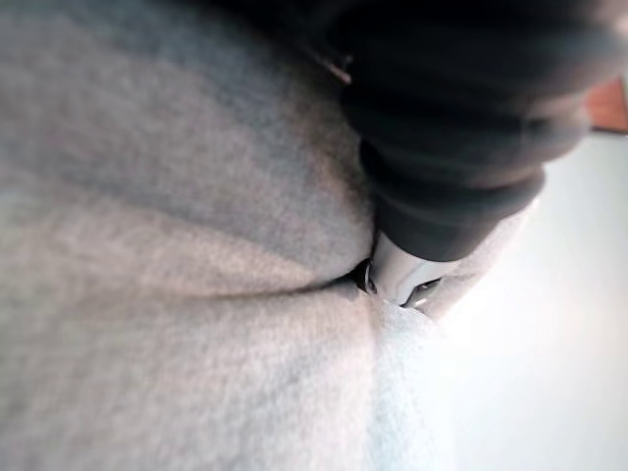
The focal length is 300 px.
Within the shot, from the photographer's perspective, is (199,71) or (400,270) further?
(400,270)

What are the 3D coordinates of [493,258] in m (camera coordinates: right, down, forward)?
(0.055, 0.005, 0.095)

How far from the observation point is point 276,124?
0.217ft

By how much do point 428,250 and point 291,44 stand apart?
0.06 metres

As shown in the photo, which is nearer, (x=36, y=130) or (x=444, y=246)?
(x=36, y=130)

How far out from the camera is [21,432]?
0.142 feet

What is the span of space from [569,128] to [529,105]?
0.01 meters

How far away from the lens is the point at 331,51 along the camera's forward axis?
0.197 feet

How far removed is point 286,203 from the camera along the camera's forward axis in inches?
2.76

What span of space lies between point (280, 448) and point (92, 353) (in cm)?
4.7

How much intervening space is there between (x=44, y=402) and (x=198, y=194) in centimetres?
4.2

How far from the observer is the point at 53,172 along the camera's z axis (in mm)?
50

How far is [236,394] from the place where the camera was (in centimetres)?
6.5

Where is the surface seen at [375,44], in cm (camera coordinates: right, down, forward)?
(1.0, -3.4, 5.2)

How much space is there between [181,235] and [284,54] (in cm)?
4.4

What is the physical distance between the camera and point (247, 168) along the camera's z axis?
6.5 centimetres

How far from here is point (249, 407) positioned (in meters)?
0.07

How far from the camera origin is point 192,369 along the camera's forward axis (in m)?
0.06

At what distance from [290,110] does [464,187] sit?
1.62 inches

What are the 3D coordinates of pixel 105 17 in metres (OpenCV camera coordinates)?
(-0.034, -0.036, 0.048)
